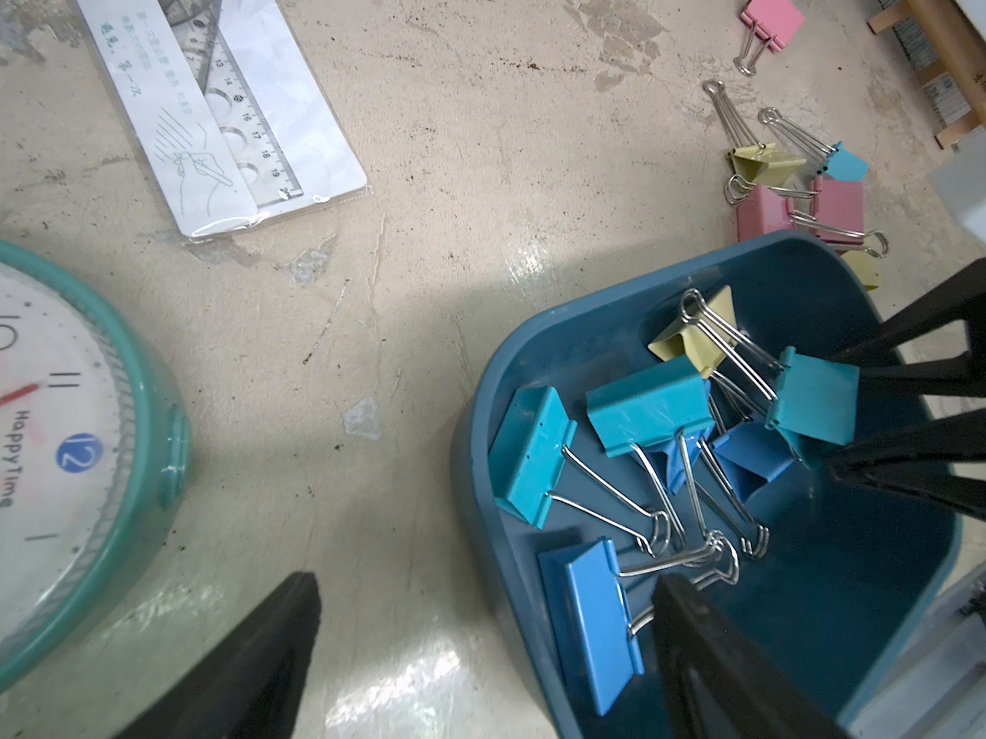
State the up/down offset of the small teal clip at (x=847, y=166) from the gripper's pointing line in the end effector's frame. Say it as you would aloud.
Up seven centimetres.
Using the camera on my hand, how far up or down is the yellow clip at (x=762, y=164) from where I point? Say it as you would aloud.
Up seven centimetres.
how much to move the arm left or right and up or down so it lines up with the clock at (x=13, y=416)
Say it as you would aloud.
Left twelve centimetres, then up three centimetres.
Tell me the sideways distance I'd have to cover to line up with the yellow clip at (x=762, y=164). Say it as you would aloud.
Right twenty centimetres.
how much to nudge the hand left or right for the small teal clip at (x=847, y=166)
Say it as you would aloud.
Right twenty-eight centimetres.
